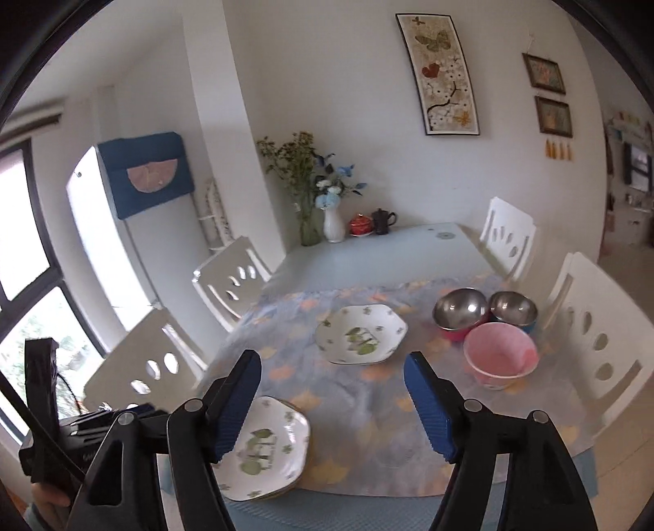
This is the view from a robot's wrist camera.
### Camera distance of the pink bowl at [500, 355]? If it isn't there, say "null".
39.0 cm.

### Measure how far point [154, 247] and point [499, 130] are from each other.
172.4 cm.

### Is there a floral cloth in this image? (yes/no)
Yes.

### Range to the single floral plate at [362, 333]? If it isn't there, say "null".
56.3 cm.

